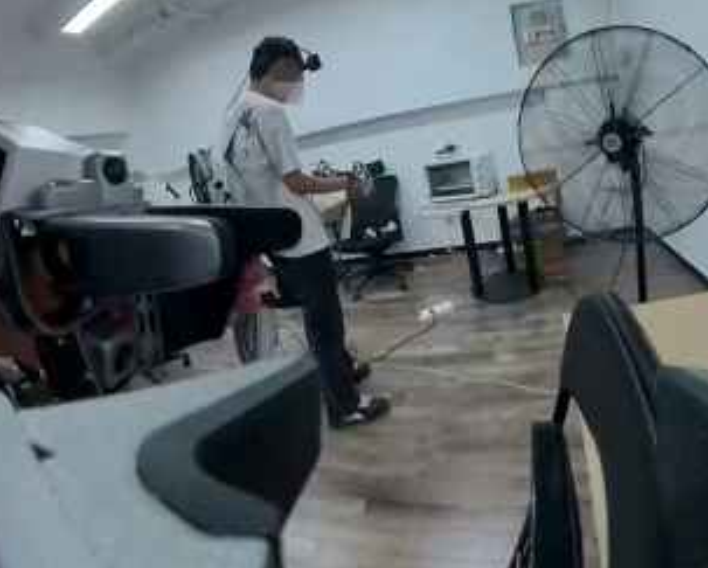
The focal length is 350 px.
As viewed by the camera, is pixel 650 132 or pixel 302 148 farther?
pixel 302 148

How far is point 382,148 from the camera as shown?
11.093ft

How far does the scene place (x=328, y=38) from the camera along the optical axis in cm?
308.0

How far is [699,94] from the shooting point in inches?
23.58

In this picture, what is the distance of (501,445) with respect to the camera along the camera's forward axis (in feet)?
4.296

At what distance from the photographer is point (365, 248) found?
10.500 ft

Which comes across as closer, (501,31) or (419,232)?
(501,31)

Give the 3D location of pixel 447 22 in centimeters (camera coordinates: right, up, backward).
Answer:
(69.1, 234.6, -255.5)

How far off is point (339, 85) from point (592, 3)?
2558 millimetres

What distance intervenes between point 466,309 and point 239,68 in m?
3.511

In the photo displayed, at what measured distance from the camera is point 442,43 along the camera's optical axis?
8.714ft

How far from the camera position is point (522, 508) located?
103.3cm

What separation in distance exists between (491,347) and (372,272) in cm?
170.6

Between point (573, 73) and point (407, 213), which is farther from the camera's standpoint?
point (407, 213)

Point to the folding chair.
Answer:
[613, 494]

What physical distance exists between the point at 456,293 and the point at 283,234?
8.537 ft

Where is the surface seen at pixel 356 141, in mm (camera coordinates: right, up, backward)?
(-32, 1422, -3464)

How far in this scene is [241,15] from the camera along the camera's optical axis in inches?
132.59
